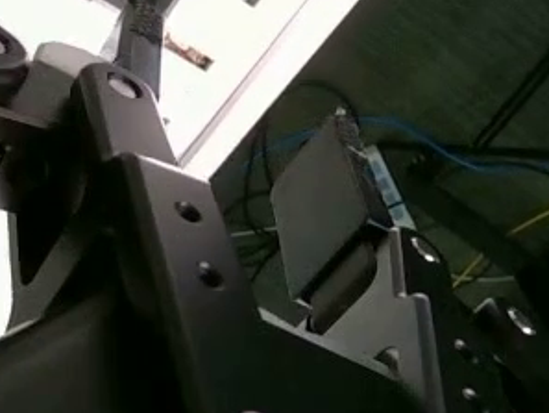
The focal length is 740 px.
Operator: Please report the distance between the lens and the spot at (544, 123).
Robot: approx. 139.0 cm
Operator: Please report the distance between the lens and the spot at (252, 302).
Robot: approx. 8.7 cm
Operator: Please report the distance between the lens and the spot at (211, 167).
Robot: approx. 39.5 cm
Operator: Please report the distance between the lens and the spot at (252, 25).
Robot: approx. 35.0 cm
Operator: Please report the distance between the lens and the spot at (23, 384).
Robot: approx. 6.7 cm
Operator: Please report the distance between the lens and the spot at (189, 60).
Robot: approx. 35.9 cm
